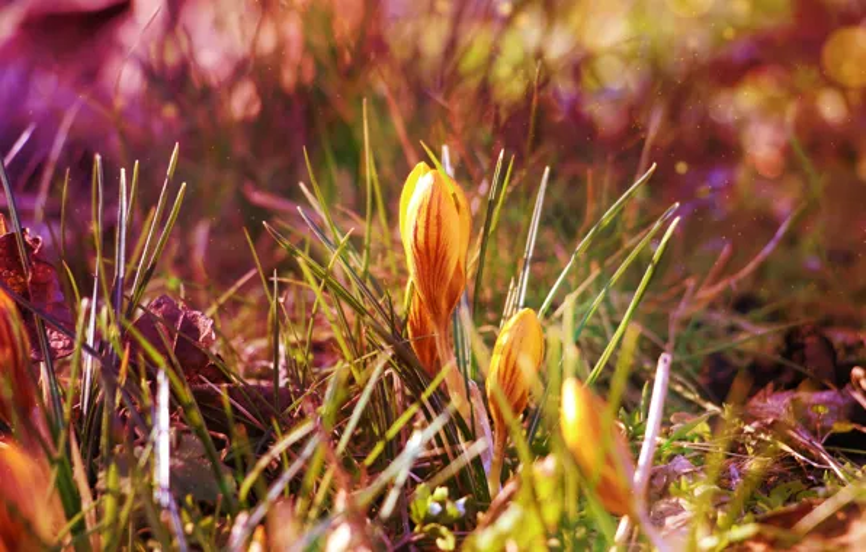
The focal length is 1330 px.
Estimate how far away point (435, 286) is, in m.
0.28
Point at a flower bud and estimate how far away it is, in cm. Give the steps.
Location: (435, 240)
Endpoints: (423, 163), (443, 327)
Size in the image = √((443 - 423)² + (327 - 163)²) = 165 px
Real size ≈ 3.4 cm
Depth = focal length · real size / size in the image = 1330 · 3.4 / 165 = 27.4 cm
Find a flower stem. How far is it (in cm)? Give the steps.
Location: (452, 375)
Endpoints: (439, 329), (467, 423)
Size in the image = √((467 - 439)² + (423 - 329)²) = 98 px
Real size ≈ 2.2 cm
Depth = focal length · real size / size in the image = 1330 · 2.2 / 98 = 29.9 cm
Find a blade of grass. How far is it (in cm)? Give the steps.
Location: (634, 302)
Endpoints: (590, 384), (677, 217)
Size in the image = √((677 - 590)² + (384 - 217)²) = 188 px
Real size ≈ 4.0 cm
Depth = focal length · real size / size in the image = 1330 · 4.0 / 188 = 28.3 cm
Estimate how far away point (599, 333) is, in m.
0.44
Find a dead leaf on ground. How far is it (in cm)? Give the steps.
Location: (804, 408)
Endpoints: (746, 407), (860, 407)
Size in the image = 860 - 746 = 114 px
Real size ≈ 3.0 cm
Depth = focal length · real size / size in the image = 1330 · 3.0 / 114 = 35.0 cm
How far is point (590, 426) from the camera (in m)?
0.24
